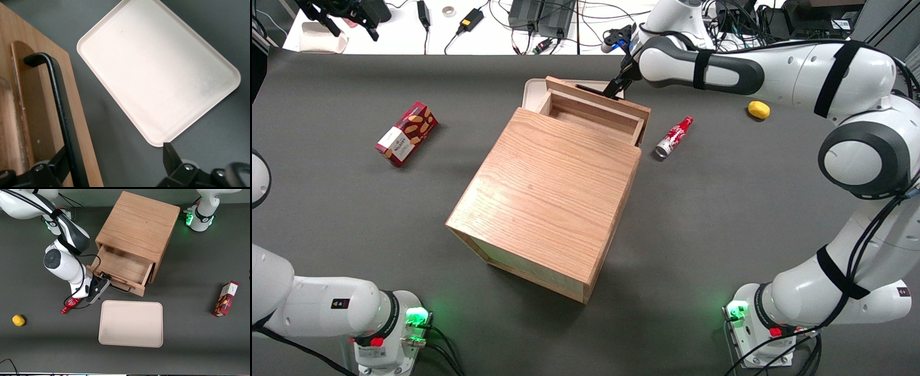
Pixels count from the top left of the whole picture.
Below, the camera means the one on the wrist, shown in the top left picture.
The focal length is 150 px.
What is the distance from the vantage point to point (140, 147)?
1.242 ft

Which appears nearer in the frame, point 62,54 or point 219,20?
point 62,54

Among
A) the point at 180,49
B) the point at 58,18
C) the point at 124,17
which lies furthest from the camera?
the point at 58,18

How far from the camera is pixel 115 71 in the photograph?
0.42m

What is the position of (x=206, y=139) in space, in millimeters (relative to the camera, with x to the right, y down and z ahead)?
(188, 107, 350)

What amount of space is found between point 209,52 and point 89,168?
37.3 cm

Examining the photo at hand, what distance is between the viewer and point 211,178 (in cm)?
9.1

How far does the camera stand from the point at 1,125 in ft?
0.43

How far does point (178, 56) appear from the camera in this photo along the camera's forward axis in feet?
1.27

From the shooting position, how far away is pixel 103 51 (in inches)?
17.05

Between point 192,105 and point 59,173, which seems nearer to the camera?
point 59,173

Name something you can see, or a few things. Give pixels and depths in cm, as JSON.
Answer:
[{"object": "black bar", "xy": [62, 113], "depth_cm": 13.7}]

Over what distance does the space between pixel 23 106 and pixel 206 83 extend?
369mm

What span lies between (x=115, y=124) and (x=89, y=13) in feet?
1.14

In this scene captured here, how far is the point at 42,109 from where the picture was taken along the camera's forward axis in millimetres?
170

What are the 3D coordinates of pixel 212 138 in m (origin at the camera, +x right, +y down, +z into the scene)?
(0.200, 0.106, 0.348)

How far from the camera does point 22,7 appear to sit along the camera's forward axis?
52.0 centimetres

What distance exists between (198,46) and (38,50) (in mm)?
358
